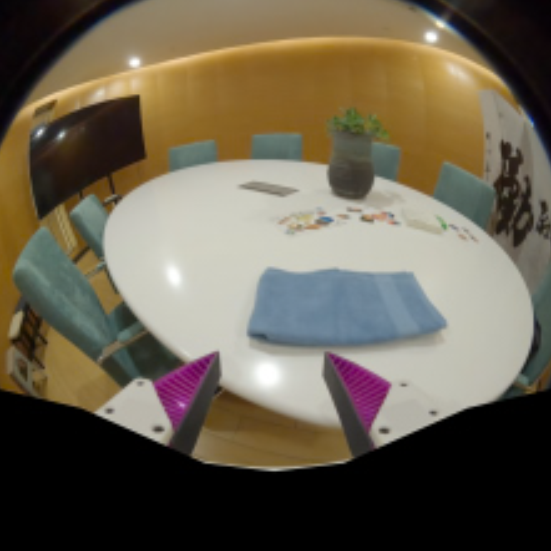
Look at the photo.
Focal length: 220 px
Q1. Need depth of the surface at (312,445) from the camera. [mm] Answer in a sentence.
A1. The depth is 770 mm.

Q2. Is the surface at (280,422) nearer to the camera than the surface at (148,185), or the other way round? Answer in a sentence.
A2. The surface at (280,422) sits closer.

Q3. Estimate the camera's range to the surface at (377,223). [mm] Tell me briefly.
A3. Roughly 653 mm.

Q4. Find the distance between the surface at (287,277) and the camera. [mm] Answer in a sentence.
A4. I'd say 431 mm.

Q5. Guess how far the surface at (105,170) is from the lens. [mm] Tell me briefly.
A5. 1881 mm.

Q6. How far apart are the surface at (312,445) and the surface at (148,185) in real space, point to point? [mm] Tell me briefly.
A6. ~2006 mm

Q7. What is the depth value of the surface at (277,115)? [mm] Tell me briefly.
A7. Estimated at 2602 mm.

